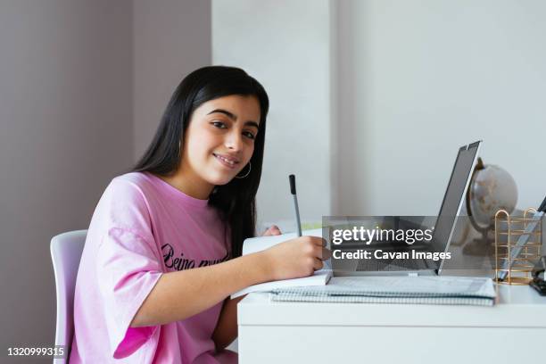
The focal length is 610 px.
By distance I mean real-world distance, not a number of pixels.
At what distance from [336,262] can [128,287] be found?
40 centimetres

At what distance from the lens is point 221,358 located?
1.24m

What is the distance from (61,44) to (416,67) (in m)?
1.19

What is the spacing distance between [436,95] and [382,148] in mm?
260

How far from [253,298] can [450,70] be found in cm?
151

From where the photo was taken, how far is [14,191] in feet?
5.60

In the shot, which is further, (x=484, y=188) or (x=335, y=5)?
(x=335, y=5)

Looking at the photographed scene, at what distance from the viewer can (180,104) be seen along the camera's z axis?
1.23 metres

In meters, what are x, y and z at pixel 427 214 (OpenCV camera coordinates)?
(0.54, 0.11, 2.12)

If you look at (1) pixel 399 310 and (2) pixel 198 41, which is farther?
(2) pixel 198 41

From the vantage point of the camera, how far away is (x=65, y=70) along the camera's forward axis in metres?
2.01

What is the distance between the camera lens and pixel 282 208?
2.11 m

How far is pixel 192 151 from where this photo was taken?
3.99 feet

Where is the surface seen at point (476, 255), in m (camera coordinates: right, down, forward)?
(0.46, 0.17, 1.37)

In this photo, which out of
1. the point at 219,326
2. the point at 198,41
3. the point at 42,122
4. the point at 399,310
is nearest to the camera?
the point at 399,310

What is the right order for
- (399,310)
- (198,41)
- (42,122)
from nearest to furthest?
(399,310), (42,122), (198,41)

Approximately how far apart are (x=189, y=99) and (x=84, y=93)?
1038 mm

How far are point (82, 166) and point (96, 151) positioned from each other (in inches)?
4.7

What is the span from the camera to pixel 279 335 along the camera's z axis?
803mm

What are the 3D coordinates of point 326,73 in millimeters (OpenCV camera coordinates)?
(184, -369, 2082)

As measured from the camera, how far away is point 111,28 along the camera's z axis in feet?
7.68

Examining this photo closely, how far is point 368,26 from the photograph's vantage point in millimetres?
2154

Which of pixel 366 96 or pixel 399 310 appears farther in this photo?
pixel 366 96
